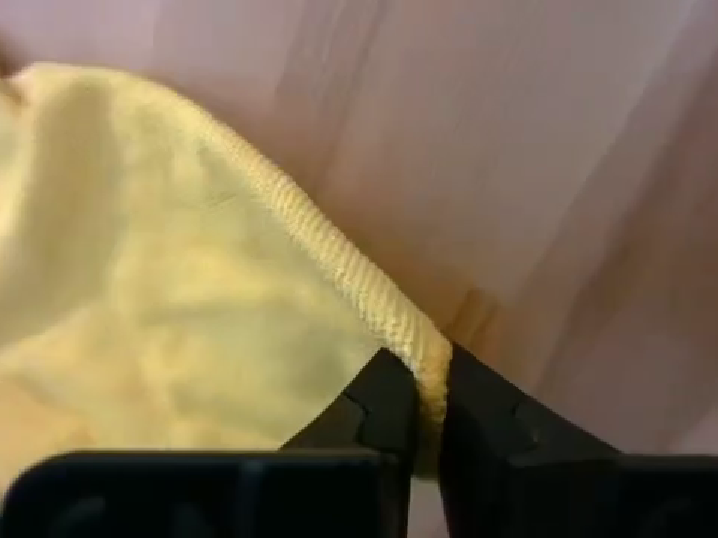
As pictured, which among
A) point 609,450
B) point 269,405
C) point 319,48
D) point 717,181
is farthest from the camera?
point 269,405

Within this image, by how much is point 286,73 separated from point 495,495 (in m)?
0.121

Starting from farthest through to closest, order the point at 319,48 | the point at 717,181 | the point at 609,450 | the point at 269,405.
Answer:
1. the point at 269,405
2. the point at 319,48
3. the point at 717,181
4. the point at 609,450

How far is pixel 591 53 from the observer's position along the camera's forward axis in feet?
0.356

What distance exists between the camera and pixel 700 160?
10.5cm

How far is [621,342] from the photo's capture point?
0.396ft

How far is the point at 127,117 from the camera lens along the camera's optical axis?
0.153 m

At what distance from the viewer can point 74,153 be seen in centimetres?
16.1

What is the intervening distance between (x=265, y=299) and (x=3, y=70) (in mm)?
130

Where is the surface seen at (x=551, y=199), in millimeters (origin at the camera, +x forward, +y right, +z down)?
(119, 48, -17)

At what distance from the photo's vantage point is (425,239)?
13.4 cm

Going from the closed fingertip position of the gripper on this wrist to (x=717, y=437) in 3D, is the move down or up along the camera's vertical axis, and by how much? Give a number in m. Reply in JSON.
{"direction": "down", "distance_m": 0.023}

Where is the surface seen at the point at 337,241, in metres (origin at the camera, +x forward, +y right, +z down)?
(0.122, -0.005, -0.007)

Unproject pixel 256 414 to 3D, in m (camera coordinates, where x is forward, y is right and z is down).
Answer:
(0.155, -0.032, 0.046)

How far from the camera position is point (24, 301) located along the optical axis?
0.176 metres

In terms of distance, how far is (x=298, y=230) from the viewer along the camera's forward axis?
126 mm

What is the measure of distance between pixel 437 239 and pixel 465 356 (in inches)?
1.98

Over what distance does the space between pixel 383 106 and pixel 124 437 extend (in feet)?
0.464

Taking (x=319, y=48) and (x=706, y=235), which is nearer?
(x=706, y=235)

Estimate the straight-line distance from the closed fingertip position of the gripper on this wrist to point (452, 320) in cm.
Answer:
3.1

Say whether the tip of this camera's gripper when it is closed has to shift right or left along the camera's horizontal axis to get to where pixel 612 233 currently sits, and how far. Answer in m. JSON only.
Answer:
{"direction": "right", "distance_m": 0.047}

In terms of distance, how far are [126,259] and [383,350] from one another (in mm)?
114

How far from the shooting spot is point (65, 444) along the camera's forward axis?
0.584ft

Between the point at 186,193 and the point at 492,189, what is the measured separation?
0.092 metres

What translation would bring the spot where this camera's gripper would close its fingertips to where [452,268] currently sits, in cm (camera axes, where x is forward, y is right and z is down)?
(2.4, 1.0, -2.0)

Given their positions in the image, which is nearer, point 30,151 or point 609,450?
point 609,450
